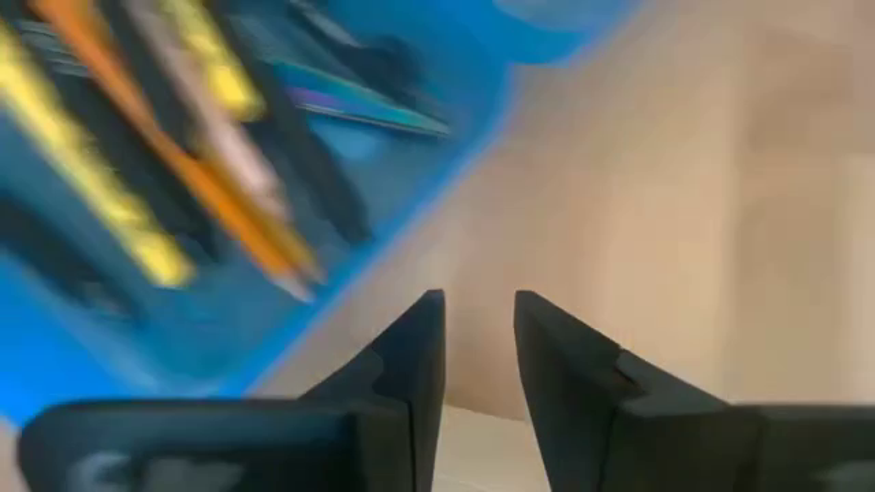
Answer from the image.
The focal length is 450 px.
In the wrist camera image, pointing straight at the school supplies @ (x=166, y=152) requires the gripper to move up.
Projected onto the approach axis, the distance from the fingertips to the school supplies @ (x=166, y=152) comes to 22 mm.
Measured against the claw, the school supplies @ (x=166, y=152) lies left.
